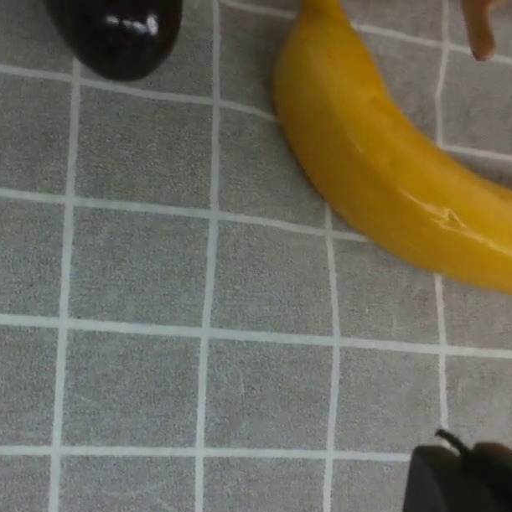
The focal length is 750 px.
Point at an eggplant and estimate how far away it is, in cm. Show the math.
Location: (116, 29)
Edges: (63, 41), (176, 41)
Apparent size = 176 - 63 = 113 px
Physical size ≈ 3.5 cm
Depth = focal length * physical size / apparent size = 750 * 3.5 / 113 = 23.2 cm
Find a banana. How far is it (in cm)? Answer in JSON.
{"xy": [427, 201], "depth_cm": 25.8}
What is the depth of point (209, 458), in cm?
25.8
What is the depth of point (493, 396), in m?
0.304
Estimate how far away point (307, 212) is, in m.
0.286
